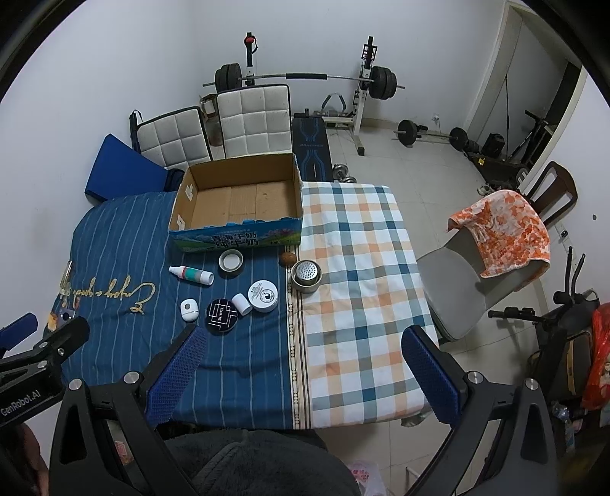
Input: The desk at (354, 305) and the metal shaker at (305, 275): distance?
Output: 13.5cm
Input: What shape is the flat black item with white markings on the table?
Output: Round, like a disc
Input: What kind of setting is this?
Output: It is an indoor room with a cloth-covered table and weightlifting equipment behind it.
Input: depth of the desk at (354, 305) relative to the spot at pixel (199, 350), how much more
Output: 42.4cm
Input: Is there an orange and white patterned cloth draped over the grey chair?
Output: Yes, there is.
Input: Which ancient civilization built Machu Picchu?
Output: The Inca
